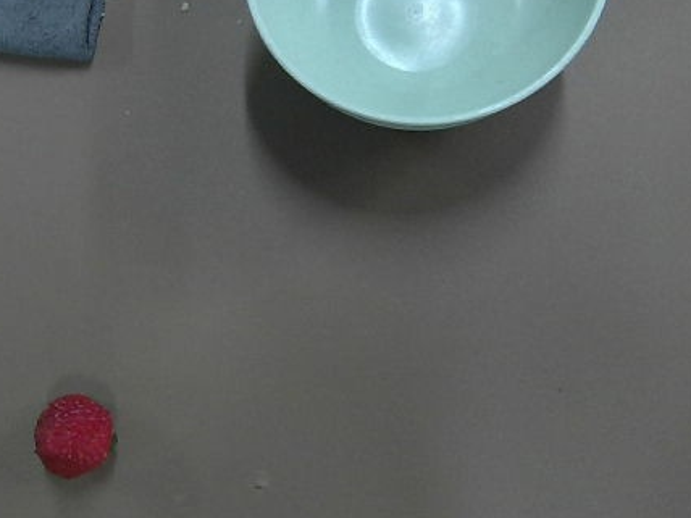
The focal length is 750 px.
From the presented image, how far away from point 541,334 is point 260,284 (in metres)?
0.117

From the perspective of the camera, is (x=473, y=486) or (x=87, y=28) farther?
(x=87, y=28)

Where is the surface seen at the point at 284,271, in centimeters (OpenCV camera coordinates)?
(-2.6, 0.5, 31.8)

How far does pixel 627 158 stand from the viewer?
0.316m

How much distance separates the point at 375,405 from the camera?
0.310 meters

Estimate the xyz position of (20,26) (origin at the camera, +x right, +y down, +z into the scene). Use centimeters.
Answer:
(-14.7, -10.5, 32.2)

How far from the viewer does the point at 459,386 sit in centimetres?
31.0

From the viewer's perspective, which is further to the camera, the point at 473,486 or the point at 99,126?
the point at 99,126

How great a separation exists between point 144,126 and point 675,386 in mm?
245

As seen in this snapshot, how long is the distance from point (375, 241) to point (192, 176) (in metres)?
0.085

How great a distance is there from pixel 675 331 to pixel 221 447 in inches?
7.39

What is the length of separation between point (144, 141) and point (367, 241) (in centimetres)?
10.9

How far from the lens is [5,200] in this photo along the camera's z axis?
0.327 m

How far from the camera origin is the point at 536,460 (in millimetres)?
305

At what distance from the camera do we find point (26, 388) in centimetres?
31.8

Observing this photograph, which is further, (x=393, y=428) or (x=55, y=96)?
(x=55, y=96)

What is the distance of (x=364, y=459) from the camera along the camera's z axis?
308mm

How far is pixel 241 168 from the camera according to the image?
323 mm

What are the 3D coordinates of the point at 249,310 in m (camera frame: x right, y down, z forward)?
(-0.041, 0.022, 0.317)

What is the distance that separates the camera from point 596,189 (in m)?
0.316

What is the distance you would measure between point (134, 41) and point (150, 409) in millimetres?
165
